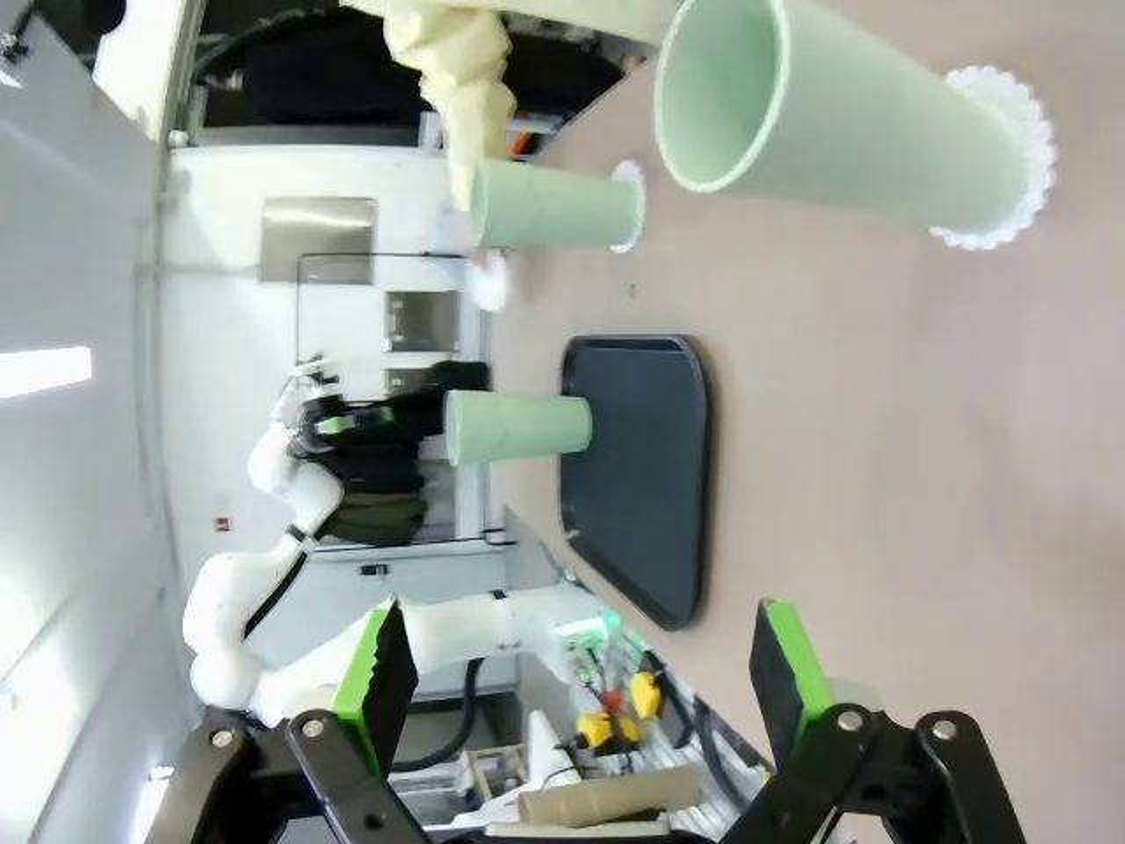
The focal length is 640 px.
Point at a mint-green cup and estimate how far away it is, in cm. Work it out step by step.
Pixel: (489, 426)
Edges: (518, 396), (518, 458)
Apparent size = 458 - 396 = 62 px
True size: about 7.0 cm
Distance from the camera = focal length * true size / apparent size = 640 * 7.0 / 62 = 72.3 cm
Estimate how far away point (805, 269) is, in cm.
38.5
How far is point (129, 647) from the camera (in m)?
2.936
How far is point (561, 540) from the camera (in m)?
0.863
